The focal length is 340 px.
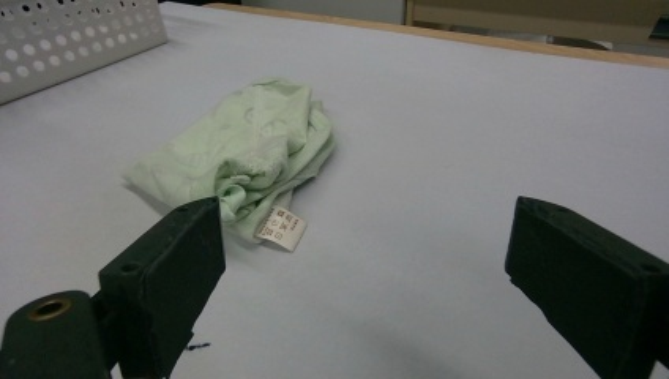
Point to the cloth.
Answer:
[243, 149]

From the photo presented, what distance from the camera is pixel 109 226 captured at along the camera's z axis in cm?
19.5

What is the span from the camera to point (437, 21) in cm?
135.8

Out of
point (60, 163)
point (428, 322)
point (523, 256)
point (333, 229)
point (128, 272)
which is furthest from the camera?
point (60, 163)

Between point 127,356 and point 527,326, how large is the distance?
0.139m

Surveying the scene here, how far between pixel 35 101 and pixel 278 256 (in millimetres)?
327

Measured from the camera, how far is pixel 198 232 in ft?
0.251

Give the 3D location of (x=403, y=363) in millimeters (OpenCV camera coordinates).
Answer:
(26, 66, 129)

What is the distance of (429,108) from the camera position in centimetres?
27.3

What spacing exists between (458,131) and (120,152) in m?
0.247

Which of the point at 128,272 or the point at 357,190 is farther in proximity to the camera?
the point at 357,190

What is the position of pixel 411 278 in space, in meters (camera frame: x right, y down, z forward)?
(0.035, 0.041, 0.157)

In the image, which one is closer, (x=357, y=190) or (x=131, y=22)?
(x=357, y=190)

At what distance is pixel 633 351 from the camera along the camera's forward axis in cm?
6.1

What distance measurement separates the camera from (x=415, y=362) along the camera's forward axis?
129 mm

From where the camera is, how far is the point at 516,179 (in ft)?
0.667

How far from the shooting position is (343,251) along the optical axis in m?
0.171

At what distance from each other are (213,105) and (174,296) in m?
0.262

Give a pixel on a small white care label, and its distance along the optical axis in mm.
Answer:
(281,229), 183 mm
